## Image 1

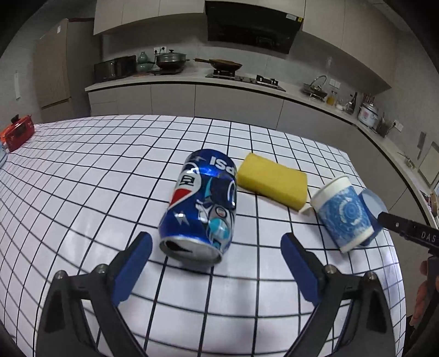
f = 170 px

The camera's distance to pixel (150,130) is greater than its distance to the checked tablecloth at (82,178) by 12 centimeters.
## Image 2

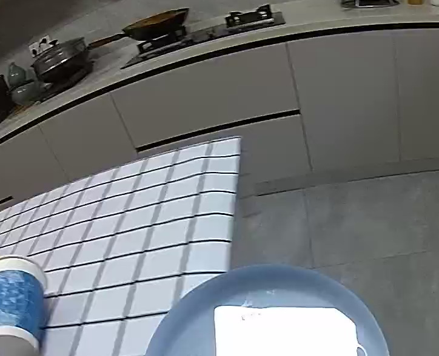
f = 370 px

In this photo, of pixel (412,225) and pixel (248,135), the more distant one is pixel (248,135).
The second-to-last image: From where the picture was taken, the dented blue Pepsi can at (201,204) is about 13 centimeters away.
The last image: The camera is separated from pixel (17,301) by 27 centimeters.
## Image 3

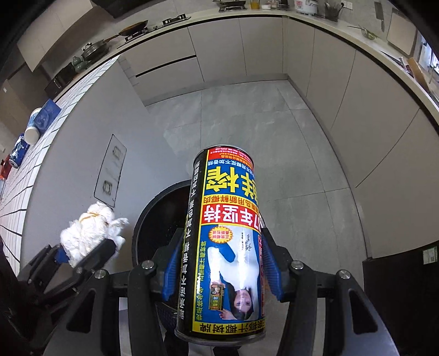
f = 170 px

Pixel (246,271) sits 8 centimeters from the camera.
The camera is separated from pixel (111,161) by 37 centimeters.
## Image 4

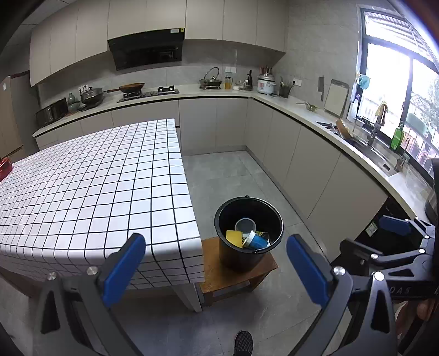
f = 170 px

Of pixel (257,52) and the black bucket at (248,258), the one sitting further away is pixel (257,52).
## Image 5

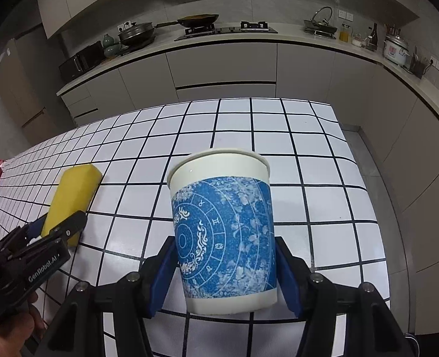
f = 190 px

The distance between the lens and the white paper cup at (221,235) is 8 centimeters.
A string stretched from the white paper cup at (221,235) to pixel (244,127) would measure 17 centimeters.
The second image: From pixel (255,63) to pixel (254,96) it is 15 centimeters.
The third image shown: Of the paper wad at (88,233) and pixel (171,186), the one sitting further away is pixel (171,186).
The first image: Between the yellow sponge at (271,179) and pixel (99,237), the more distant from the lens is the yellow sponge at (271,179).
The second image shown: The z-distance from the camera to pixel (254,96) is 157 centimeters.
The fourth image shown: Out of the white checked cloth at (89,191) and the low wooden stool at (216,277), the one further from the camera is the low wooden stool.
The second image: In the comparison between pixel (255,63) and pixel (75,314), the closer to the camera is pixel (75,314).
